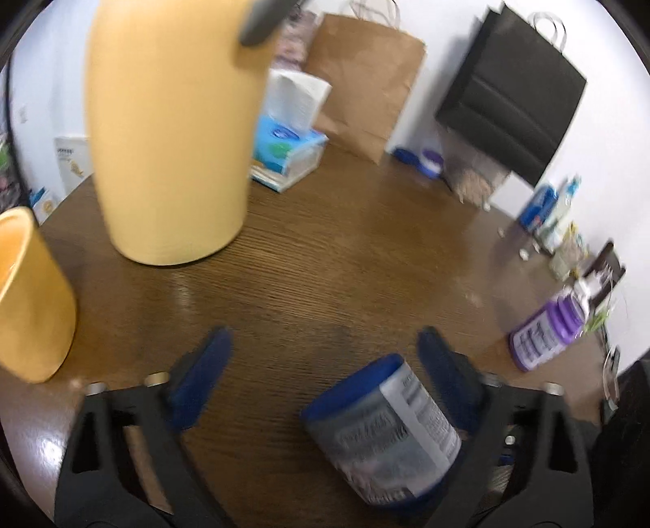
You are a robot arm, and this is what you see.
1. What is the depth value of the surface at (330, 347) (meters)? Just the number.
0.172
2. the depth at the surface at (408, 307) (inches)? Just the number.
8.7
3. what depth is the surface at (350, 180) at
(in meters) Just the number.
0.354
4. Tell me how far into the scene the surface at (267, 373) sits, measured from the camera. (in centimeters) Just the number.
14.5
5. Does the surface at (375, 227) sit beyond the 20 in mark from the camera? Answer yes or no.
No
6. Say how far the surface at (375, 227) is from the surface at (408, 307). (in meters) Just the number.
0.109
